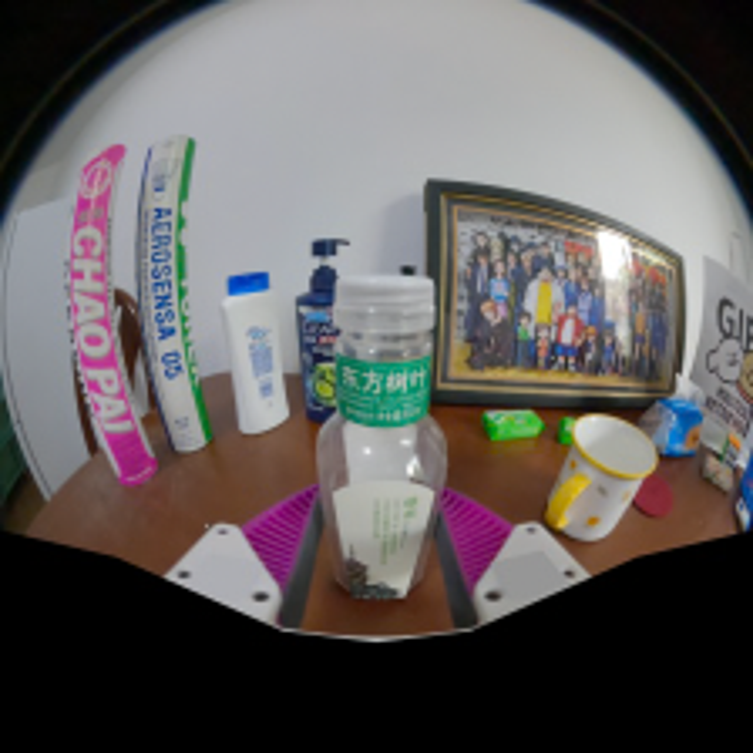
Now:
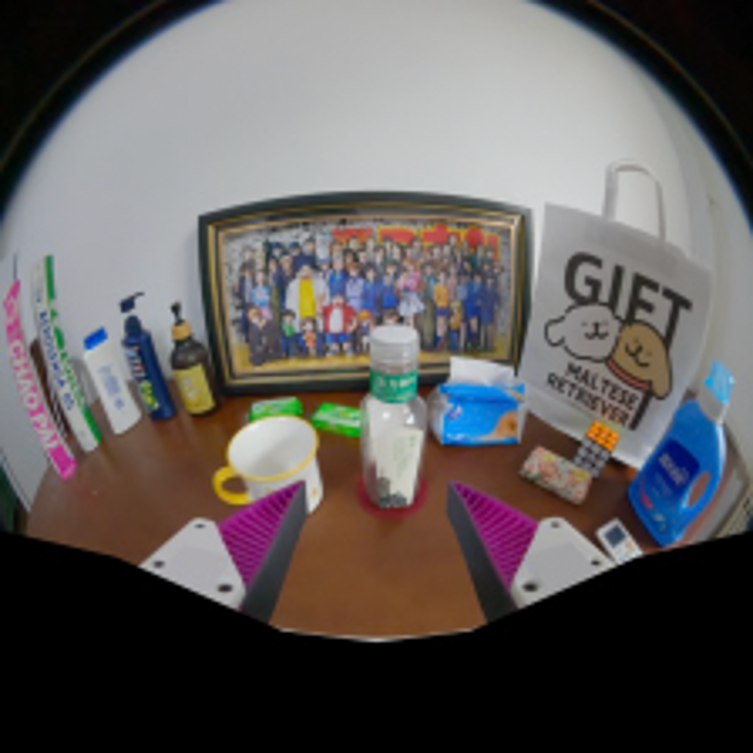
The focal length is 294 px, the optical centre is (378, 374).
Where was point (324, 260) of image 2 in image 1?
[561, 267]
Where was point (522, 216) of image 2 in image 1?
[679, 262]
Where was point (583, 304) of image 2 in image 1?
[726, 338]
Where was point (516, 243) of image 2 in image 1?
[675, 285]
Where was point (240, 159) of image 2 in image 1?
[457, 141]
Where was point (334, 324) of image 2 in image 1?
[565, 335]
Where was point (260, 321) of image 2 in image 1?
[495, 317]
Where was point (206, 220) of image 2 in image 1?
[440, 187]
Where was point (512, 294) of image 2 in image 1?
[673, 329]
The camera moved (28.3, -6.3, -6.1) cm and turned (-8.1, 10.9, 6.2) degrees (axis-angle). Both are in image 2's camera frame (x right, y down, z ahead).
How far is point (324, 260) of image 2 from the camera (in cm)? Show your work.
Same point in image 1: (561, 267)
Lens distortion: too large to triangulate
Estimated depth ≈ 45.6 cm
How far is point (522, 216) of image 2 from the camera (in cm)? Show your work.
Same point in image 1: (679, 262)
Lens distortion: too large to triangulate
Estimated depth ≈ 42.8 cm
